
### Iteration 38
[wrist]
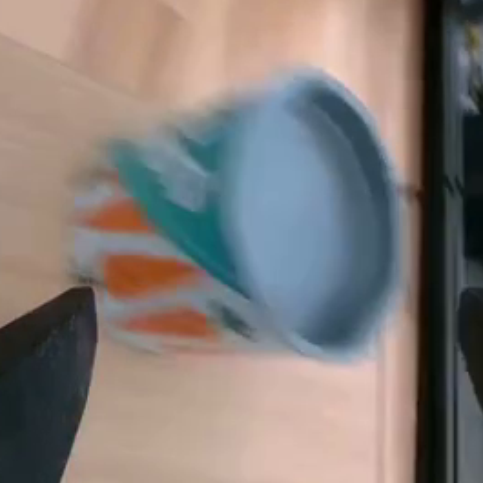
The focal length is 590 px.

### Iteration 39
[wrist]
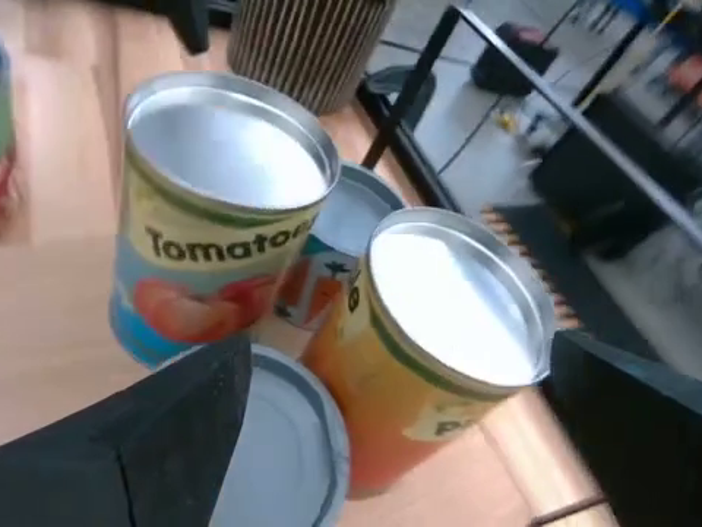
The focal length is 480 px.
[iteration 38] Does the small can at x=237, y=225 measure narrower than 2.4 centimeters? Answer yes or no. No
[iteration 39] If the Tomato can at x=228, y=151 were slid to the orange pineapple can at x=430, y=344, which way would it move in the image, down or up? Down
